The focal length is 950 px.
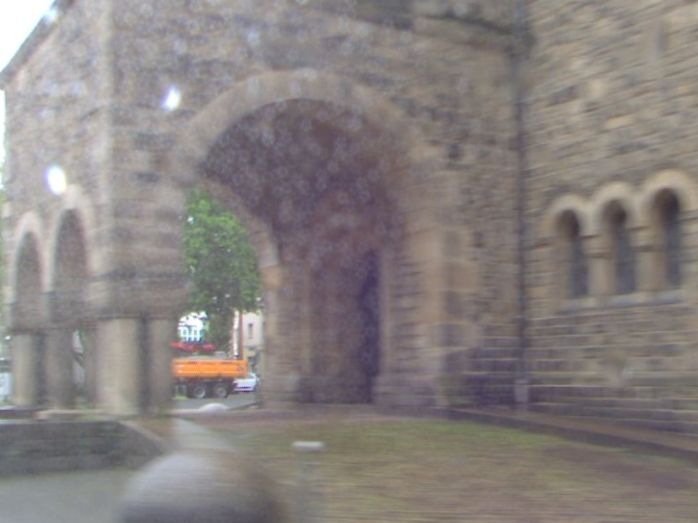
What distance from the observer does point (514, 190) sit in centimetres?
1647

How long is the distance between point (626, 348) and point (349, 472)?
6.08 metres

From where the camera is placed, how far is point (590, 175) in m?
15.1

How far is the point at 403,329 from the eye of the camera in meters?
16.5

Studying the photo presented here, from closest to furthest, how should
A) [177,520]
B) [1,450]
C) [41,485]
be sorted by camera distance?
[177,520] < [41,485] < [1,450]

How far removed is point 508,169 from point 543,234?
1.29 m

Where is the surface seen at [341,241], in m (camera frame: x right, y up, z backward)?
(-0.14, 0.38, -19.55)

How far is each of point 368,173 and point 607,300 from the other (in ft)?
15.8

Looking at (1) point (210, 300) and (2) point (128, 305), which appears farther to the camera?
(1) point (210, 300)

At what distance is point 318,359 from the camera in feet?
64.7

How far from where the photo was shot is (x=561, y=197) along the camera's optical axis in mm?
15729

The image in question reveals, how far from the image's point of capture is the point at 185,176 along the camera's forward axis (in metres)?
13.6

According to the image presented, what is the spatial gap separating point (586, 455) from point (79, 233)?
881cm

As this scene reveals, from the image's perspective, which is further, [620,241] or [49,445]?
[620,241]

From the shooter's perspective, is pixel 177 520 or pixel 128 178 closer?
pixel 177 520

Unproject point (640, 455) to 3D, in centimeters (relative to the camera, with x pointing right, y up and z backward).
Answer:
(348, -222, -1090)

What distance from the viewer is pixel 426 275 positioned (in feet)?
52.6

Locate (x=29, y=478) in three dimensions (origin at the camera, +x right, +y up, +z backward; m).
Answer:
(-3.87, -2.53, -11.65)

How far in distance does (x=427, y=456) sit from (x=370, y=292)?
27.5 feet

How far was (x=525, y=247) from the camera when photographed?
16.3 meters

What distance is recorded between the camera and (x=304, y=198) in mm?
19266

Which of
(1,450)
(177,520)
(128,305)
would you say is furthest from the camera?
(128,305)

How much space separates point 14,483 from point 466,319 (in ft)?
24.8
